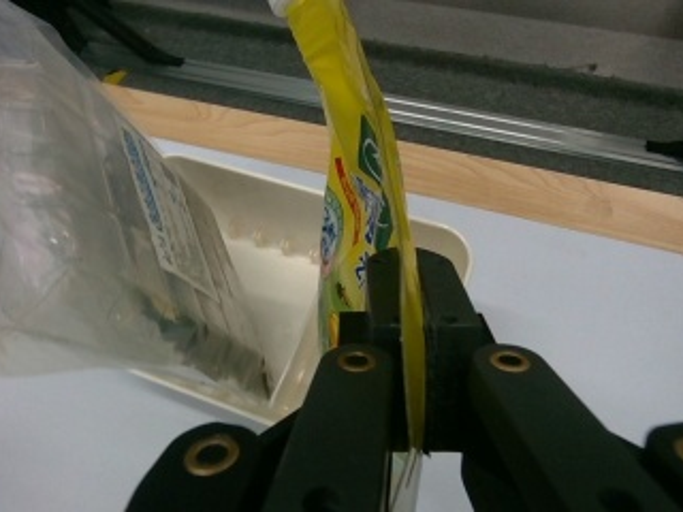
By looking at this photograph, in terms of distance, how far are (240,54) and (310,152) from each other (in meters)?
1.146

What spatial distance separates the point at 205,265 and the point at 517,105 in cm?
119.2

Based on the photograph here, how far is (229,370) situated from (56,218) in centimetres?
12.8

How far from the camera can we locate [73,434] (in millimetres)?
337

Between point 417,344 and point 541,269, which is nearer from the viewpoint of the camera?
point 417,344

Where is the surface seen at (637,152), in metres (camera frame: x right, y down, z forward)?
(0.746, -0.261, 1.125)

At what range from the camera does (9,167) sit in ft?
0.490

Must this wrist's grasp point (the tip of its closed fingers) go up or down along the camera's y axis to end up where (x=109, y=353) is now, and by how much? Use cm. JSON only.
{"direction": "down", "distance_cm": 2.3}

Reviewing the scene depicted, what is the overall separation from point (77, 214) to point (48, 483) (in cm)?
26.5

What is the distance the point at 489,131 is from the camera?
119.4 cm

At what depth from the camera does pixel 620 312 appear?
0.342m

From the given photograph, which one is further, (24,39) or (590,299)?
(590,299)

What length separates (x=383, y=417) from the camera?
2.37 inches

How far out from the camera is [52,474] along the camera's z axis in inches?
12.81

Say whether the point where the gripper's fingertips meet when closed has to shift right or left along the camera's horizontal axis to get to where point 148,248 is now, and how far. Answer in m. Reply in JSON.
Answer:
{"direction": "left", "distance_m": 0.093}

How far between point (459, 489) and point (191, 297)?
21.6cm

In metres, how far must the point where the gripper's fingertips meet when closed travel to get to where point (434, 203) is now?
0.299

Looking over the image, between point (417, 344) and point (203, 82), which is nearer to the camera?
point (417, 344)

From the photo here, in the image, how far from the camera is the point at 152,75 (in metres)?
1.427

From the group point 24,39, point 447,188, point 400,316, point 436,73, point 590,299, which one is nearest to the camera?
point 400,316

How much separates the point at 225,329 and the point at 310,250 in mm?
143

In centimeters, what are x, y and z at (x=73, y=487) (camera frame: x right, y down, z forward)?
(-18.1, 15.7, 32.1)

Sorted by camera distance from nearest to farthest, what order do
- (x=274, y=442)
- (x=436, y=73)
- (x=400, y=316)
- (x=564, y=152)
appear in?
(x=274, y=442)
(x=400, y=316)
(x=564, y=152)
(x=436, y=73)

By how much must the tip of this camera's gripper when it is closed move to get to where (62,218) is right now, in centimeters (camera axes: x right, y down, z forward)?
(-10.1, -2.0, 3.6)

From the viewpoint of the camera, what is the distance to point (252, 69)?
4.613 ft

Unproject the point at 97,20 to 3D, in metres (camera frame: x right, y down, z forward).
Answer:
(-0.672, -0.651, 1.303)

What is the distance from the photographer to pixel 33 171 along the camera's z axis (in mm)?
151
